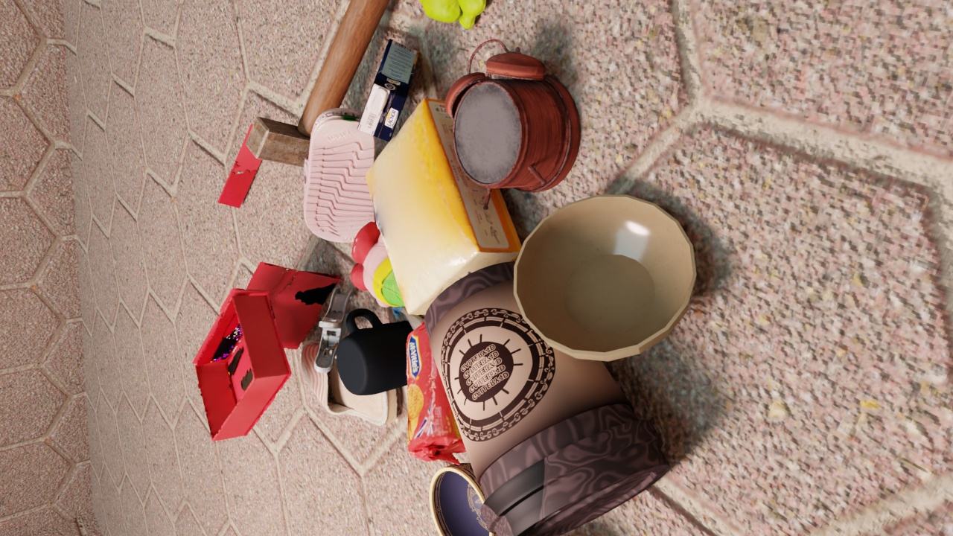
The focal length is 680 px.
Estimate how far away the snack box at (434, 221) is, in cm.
75.9
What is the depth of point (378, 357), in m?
0.858
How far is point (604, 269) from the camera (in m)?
0.566
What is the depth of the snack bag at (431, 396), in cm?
78.7
